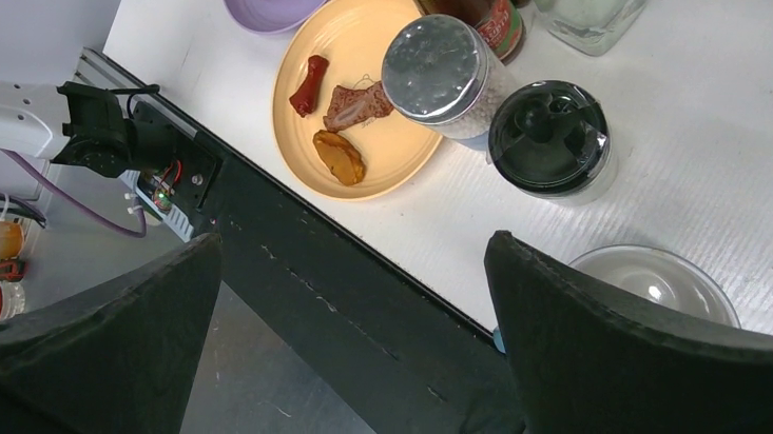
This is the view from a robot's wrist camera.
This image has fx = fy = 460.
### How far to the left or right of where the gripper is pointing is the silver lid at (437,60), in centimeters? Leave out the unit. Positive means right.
+4.3

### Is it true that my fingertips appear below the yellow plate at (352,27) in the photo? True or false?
true

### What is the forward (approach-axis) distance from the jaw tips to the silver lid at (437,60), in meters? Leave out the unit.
0.123

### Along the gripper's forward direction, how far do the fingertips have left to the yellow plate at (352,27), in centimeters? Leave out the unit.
32.2

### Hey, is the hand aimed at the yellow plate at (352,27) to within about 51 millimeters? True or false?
false

